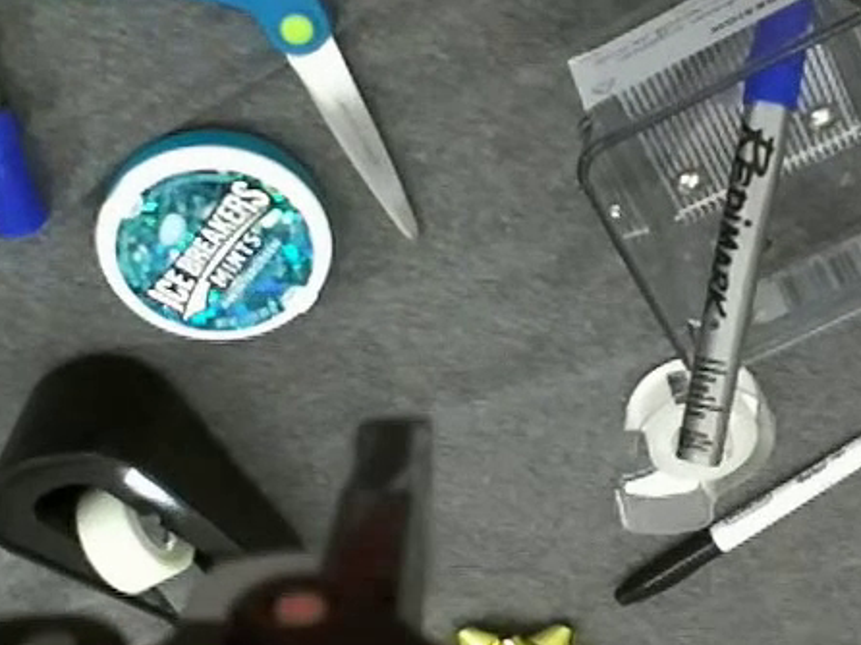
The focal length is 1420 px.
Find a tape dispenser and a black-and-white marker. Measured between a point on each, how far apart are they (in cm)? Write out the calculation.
Tape dispenser: at (97, 454), depth ≈ 47.5 cm
Black-and-white marker: at (765, 514), depth ≈ 60.8 cm
Gap in the image plane ≈ 24.6 cm
Depth gap = 60.8 − 47.5 = 13.3 cm
Total distance = √(gap in the image plane² + depth gap²) = √(24.6² + 13.3²) = 28.0 cm
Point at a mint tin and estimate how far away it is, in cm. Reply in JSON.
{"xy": [213, 240], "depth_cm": 47.9}
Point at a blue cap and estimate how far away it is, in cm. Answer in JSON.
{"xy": [777, 60], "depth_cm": 43.8}
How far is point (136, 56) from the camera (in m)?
0.45
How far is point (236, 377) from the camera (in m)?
0.54
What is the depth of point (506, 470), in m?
0.58
